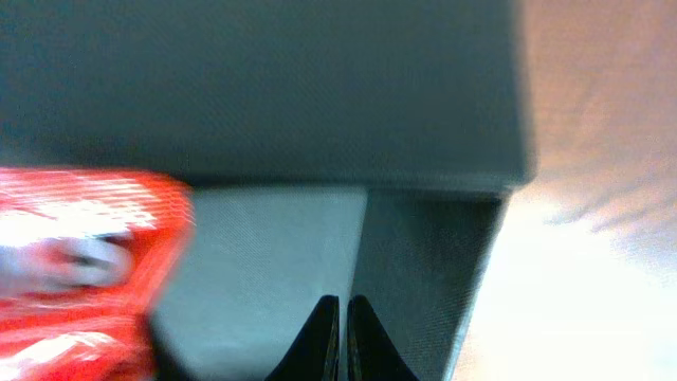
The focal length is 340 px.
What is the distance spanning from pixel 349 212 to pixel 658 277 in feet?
0.957

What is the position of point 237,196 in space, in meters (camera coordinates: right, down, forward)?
(-0.047, 0.002, 0.158)

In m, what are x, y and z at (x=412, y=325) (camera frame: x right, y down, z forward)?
(0.037, 0.069, 0.177)

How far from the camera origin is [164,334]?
16.6 cm

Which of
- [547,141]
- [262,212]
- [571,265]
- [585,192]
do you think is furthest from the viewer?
[571,265]

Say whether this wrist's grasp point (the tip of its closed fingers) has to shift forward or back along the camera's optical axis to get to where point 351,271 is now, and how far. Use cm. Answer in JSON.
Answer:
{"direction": "forward", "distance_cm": 8.2}

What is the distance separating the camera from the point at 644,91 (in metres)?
0.202

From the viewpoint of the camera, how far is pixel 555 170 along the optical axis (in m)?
0.201

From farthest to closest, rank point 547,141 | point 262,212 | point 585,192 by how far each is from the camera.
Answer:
point 585,192 > point 547,141 > point 262,212

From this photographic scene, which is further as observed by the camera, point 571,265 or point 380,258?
point 571,265

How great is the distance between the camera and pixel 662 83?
0.671ft

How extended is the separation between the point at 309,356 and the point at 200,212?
112 mm

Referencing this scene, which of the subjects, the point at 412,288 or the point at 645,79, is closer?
the point at 412,288

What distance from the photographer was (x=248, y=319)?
0.176m

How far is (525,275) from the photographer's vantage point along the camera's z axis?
0.742 ft

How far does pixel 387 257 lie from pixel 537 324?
15.9 centimetres

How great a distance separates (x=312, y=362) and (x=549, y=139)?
18.8 cm

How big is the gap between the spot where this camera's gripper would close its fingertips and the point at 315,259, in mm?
78

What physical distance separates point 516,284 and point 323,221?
14.6 cm

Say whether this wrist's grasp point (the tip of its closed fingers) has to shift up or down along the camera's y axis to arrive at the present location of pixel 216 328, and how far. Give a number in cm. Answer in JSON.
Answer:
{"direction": "down", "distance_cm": 3.6}

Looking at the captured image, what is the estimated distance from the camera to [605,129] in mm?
203

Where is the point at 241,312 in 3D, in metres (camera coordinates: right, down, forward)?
(-0.050, 0.062, 0.174)

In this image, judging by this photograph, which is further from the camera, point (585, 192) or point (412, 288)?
point (585, 192)

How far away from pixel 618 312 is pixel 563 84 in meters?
0.219

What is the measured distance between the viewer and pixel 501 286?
0.730 ft

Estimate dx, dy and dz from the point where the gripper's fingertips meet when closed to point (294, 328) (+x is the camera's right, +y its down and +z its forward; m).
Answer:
(-0.024, 0.039, 0.087)

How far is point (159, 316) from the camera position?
0.162 meters
